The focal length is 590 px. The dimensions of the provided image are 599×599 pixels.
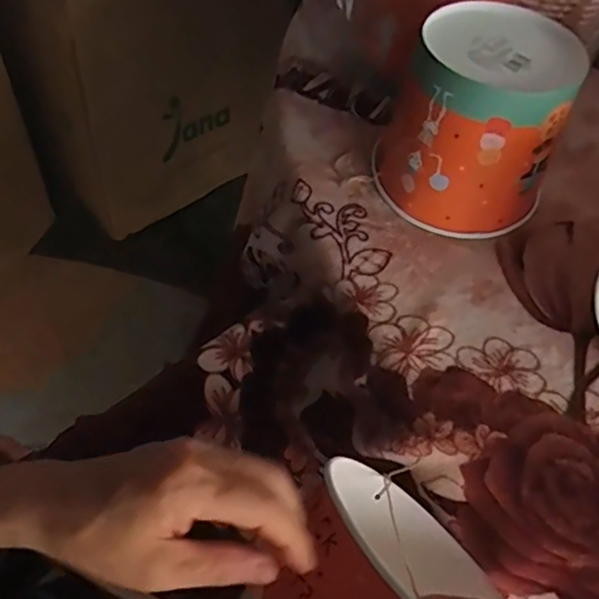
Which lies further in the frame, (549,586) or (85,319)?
(85,319)

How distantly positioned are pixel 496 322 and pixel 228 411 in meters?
0.24

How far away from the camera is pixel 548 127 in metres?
0.46

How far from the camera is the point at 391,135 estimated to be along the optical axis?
1.848ft

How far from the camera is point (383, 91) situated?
62.9cm

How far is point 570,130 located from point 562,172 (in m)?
0.07

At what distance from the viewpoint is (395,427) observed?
458mm

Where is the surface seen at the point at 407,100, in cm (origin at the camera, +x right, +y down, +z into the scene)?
(9.7, -18.0, 54.0)

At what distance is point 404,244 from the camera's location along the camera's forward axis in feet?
1.70

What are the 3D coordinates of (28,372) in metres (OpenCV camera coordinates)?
(-0.650, 0.175, 1.391)

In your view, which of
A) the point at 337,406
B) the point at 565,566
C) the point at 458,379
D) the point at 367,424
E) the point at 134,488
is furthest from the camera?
the point at 337,406

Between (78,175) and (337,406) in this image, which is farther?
(78,175)

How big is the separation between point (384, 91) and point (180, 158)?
0.96 meters

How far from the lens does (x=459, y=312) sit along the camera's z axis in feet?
1.56

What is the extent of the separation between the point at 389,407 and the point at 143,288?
3.825 ft

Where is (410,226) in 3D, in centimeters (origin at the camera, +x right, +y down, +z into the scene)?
(9.9, -6.5, 53.2)

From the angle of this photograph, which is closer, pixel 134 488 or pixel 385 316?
pixel 134 488

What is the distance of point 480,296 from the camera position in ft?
1.61

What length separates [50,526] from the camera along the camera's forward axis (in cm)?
26.7

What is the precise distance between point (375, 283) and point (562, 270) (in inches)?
6.51

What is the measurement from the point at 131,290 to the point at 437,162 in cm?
115.7

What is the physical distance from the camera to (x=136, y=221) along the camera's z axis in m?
1.52

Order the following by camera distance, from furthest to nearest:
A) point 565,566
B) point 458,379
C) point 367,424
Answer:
point 367,424, point 458,379, point 565,566
